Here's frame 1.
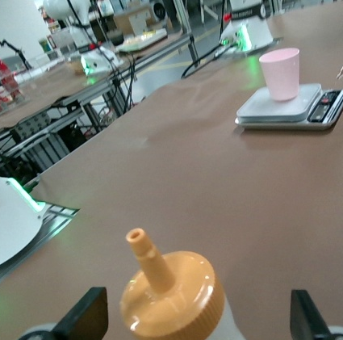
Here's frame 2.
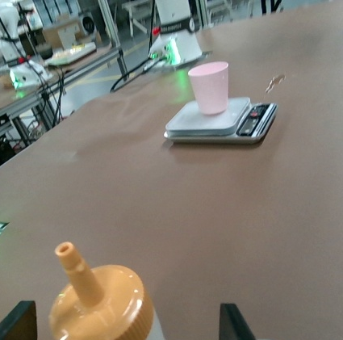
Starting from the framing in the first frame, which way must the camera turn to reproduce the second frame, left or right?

right

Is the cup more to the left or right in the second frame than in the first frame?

left

